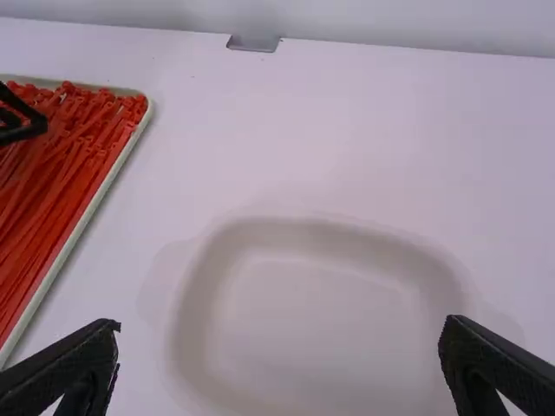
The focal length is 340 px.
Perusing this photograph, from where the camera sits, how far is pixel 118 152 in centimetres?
32.9

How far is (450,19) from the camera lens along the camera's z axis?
0.382 m

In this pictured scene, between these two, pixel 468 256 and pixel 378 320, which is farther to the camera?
pixel 468 256

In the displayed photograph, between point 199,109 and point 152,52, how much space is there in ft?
0.441

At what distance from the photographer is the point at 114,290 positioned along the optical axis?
10.80 inches

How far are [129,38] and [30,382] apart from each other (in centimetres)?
49.7

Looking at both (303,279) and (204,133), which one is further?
(204,133)

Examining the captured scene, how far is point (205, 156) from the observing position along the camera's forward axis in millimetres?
338

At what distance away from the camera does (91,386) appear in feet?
0.274

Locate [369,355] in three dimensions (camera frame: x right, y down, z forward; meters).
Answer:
(0.063, 0.099, 0.233)

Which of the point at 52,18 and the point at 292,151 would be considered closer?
the point at 292,151

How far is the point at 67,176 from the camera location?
31.9 centimetres

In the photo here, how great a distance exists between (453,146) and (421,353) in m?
0.194

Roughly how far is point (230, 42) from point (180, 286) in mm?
339

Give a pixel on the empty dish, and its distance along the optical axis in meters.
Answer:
(312, 313), 0.251 meters

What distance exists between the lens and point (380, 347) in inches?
9.25

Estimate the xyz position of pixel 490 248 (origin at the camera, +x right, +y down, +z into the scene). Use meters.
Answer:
(0.168, 0.029, 0.267)

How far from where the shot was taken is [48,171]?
1.064 feet
